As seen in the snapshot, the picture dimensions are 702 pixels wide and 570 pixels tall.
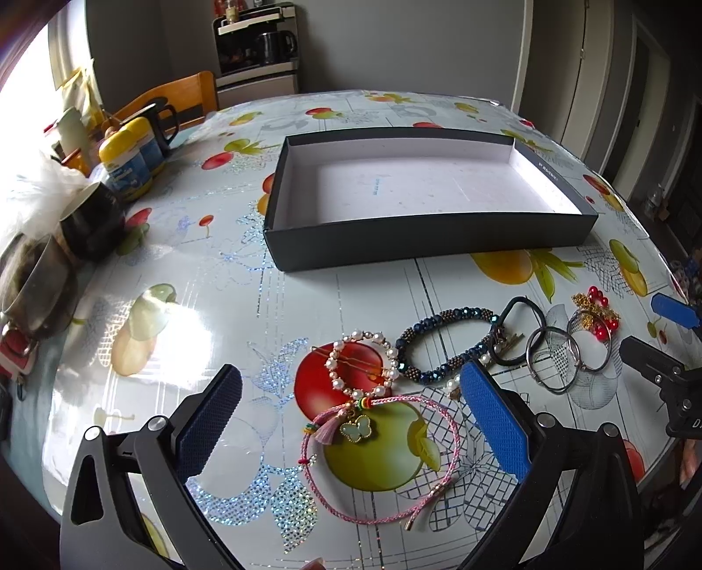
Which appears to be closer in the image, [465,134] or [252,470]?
[252,470]

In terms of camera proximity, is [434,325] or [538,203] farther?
[538,203]

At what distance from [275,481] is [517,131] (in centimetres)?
62.7

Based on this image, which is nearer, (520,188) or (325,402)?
(325,402)

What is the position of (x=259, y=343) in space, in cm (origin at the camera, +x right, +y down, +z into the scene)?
(-5.7, 3.3, 15.9)

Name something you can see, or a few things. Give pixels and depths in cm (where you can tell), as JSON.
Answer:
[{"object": "pearl bracelet", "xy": [362, 366]}, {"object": "dark blue beaded bracelet", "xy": [448, 344]}, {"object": "shallow black box", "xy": [428, 235], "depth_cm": 17.5}, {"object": "black hair tie", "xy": [524, 331]}, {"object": "metal cup", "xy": [37, 290]}]

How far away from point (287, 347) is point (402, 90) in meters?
1.538

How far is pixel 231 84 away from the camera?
2.574ft

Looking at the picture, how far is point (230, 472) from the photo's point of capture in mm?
110

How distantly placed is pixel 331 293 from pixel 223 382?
0.100 meters

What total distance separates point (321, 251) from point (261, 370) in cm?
8.5

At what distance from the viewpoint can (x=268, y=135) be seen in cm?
37.0

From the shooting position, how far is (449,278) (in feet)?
0.601

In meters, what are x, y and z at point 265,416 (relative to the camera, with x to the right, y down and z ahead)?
(-0.047, 0.069, 0.131)

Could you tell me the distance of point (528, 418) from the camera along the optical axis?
6.5 cm

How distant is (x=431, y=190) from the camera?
0.244m

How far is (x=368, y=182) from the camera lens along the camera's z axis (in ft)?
0.837

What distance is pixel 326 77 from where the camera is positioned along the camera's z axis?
1.081 m
